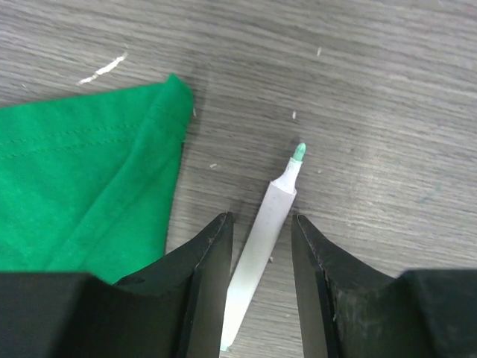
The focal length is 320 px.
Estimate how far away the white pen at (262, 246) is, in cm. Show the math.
Actual size: about 1.3 cm
Edge pixels: (247, 240), (272, 251)
Size in the image = sqrt((272 - 247)^2 + (251 - 240)^2) = 27 px
Depth = focal length * actual size / size in the image = 320 * 1.3 / 27 = 15.4 cm
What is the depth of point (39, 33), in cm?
13.0
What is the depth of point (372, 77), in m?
0.133
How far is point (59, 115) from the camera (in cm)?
13.4
